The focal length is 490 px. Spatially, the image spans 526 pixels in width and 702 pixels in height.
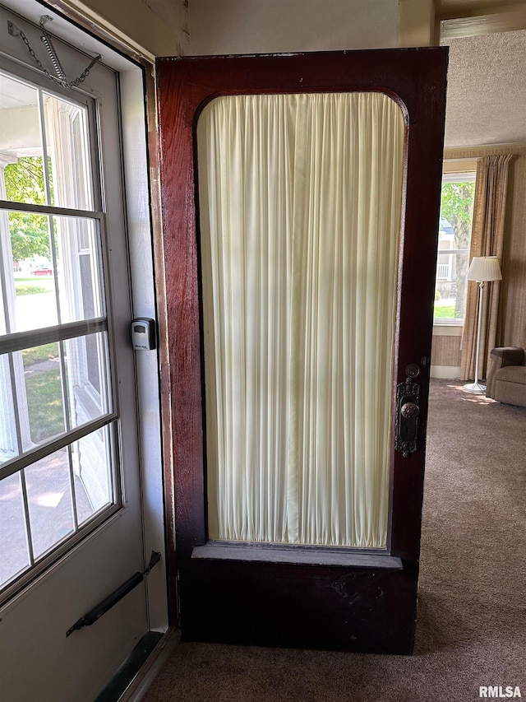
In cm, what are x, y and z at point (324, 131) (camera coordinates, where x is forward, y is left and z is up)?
(148, -19, 66)

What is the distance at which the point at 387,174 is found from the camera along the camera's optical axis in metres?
1.48

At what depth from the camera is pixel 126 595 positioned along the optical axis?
64.7 inches

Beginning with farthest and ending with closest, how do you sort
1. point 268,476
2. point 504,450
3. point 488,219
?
point 488,219, point 504,450, point 268,476

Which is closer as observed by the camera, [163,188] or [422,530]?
[163,188]

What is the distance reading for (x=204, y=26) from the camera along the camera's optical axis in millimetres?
1617

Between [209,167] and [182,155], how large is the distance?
0.09 meters

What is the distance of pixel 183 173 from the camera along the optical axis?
58.7 inches

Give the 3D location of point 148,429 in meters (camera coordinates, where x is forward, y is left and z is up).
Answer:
(1.69, 0.39, -0.27)

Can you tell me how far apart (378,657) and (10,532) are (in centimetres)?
131

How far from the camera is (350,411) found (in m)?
1.63

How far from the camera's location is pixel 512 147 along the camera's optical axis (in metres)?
5.02

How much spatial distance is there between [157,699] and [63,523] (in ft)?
2.21

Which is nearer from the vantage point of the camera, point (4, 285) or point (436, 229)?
point (4, 285)

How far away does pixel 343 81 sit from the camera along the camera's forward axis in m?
1.41

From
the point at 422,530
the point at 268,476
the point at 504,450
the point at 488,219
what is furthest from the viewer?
the point at 488,219

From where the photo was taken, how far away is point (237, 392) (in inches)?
64.9

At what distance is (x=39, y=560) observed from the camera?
4.20ft

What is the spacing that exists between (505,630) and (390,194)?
5.43 ft

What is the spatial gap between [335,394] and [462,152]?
4.63 m

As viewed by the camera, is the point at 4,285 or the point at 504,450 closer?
the point at 4,285

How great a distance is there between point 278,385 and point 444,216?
4769 mm

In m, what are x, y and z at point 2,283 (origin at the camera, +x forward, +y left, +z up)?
(1.14, 0.61, 0.16)
